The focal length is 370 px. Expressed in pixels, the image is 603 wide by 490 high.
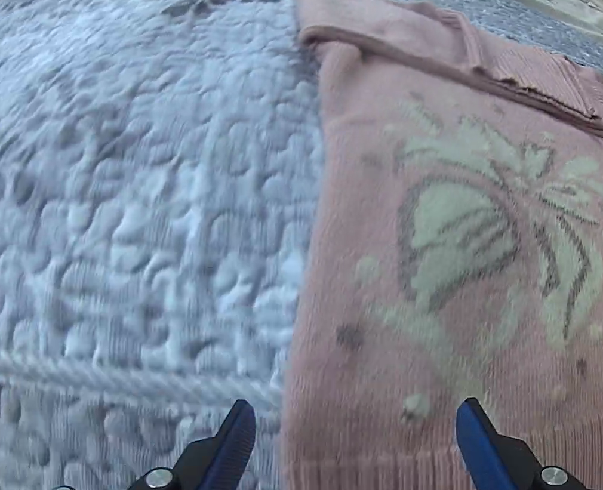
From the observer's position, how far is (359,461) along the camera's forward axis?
0.415 feet

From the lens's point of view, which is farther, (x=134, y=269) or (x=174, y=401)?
(x=134, y=269)

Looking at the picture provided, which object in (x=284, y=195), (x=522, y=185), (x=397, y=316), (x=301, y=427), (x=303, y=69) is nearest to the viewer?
(x=301, y=427)

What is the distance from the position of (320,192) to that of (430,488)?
0.519 ft

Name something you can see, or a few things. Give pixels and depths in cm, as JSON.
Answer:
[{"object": "small pink knit sweater", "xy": [505, 284], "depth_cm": 17.6}, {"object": "grey-blue quilted bedspread", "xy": [86, 213], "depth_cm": 17.1}]

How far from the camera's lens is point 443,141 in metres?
0.221

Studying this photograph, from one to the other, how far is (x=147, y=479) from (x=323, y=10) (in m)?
0.360

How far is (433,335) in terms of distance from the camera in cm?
15.2

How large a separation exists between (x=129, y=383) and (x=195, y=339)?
0.038m

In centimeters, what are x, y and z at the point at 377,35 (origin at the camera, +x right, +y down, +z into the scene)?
(5.9, -19.3, 28.8)

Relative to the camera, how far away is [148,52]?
255mm

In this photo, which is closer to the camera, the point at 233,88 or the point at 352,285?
the point at 352,285

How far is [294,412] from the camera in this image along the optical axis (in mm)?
132

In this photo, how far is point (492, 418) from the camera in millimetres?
143

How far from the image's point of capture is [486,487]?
0.068 metres

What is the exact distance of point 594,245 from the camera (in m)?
0.206

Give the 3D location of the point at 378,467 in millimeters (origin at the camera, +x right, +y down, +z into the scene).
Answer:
(29, 90, 126)

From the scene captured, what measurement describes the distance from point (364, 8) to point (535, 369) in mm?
361
